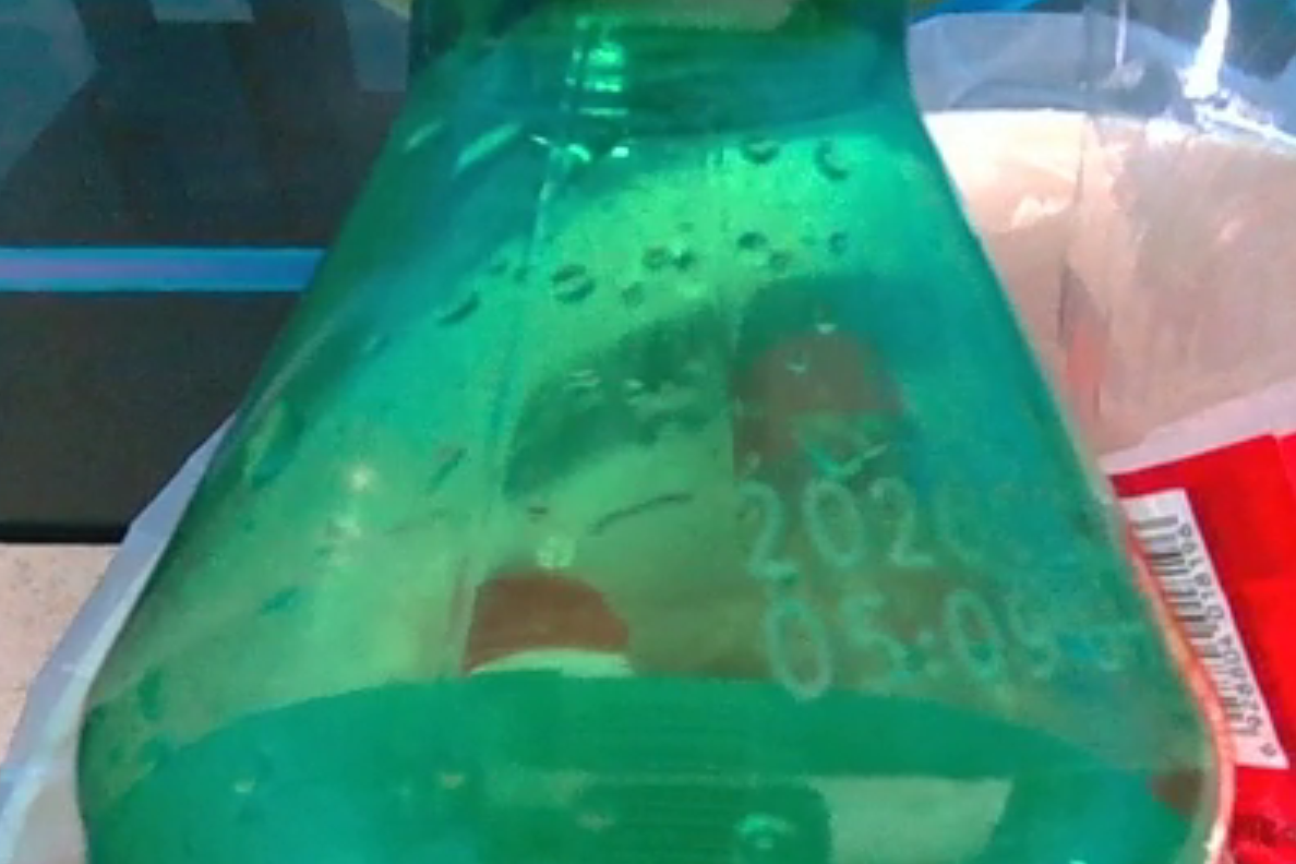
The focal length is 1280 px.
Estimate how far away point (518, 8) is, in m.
0.07
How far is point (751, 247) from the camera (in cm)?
6.1
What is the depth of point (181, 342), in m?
0.37
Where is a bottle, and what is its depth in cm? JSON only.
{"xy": [652, 787], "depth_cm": 4.9}
